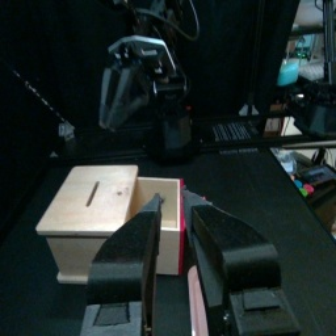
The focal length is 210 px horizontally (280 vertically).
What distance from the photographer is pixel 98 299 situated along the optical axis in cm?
6.9

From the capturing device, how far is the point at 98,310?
0.07 m

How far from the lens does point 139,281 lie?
69 millimetres

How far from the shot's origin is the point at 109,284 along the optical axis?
0.227 feet

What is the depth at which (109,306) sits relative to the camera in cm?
6.9

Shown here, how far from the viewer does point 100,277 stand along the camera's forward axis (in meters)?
0.07

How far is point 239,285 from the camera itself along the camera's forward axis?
7.1cm

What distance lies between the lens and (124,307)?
69mm

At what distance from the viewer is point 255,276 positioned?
7.1cm
